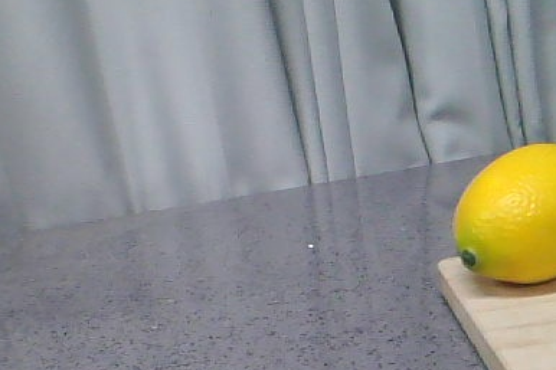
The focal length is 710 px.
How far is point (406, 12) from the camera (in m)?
0.69
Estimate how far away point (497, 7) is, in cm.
66.5
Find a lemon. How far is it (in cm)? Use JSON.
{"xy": [535, 213], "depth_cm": 33.3}
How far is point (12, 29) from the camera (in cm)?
68.1
